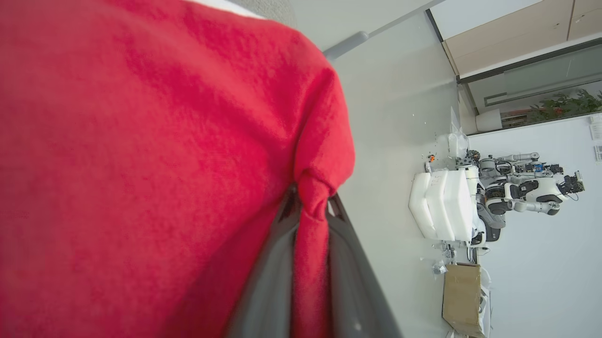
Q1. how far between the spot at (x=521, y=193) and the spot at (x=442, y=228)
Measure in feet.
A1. 3.0 ft

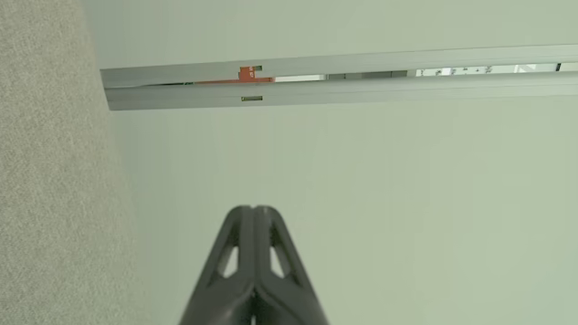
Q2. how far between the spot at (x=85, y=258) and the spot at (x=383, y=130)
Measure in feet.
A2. 1.9 ft

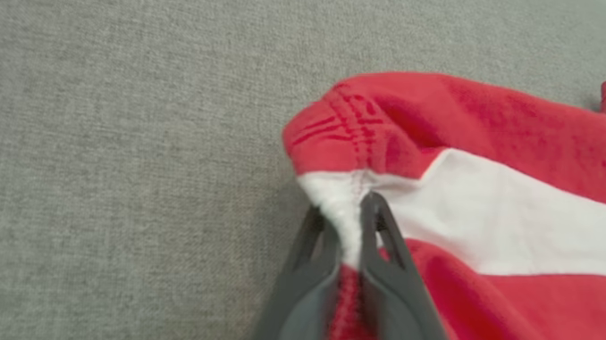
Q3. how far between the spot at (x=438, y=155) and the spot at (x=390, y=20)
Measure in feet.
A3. 0.3 ft

